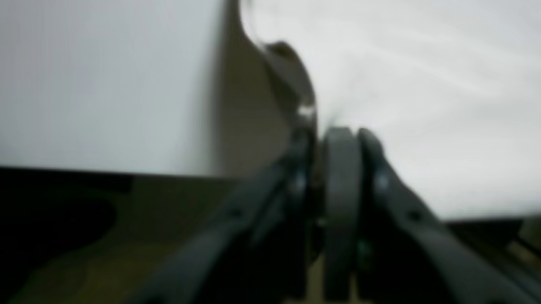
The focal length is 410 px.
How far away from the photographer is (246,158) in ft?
0.729

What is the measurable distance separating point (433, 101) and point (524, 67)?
0.197ft

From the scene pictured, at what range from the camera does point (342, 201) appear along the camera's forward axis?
0.097 m

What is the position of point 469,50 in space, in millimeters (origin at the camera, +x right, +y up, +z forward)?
(98, 50, 193)

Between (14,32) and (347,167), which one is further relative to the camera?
(14,32)

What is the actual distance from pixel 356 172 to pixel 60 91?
0.152 m

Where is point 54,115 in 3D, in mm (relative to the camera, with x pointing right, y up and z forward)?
(-95, 16, 200)

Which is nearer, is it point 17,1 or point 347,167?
point 347,167

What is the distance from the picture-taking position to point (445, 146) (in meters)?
0.181

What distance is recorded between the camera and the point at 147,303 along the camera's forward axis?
6.5 cm

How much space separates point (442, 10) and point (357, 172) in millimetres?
131

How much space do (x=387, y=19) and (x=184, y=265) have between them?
15.6cm

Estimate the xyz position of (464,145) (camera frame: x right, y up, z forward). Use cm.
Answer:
(9.1, 0.3, 18.3)

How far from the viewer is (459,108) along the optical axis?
0.186 meters

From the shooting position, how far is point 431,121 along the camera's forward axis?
18.1 cm

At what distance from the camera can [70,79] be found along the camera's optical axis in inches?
7.72

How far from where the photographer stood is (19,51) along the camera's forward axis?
0.621ft

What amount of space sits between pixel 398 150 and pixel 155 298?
0.438ft

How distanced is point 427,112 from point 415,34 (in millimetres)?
38

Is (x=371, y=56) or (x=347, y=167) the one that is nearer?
(x=347, y=167)

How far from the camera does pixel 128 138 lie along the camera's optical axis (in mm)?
209
